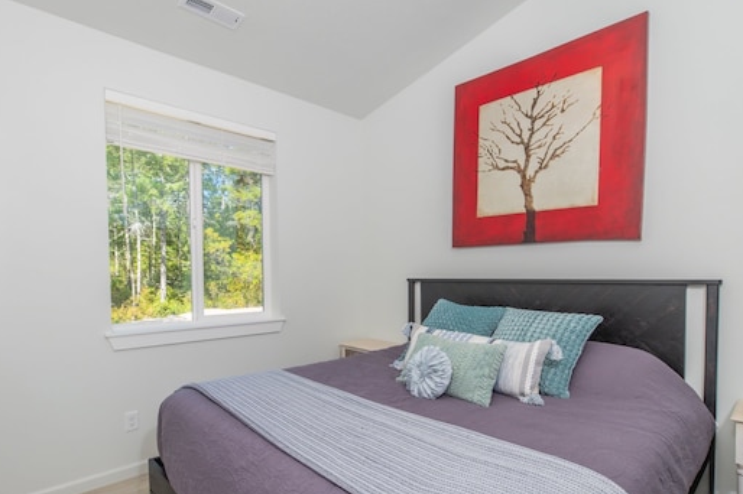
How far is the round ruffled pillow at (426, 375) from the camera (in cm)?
180.8
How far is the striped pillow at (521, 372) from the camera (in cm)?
179.3
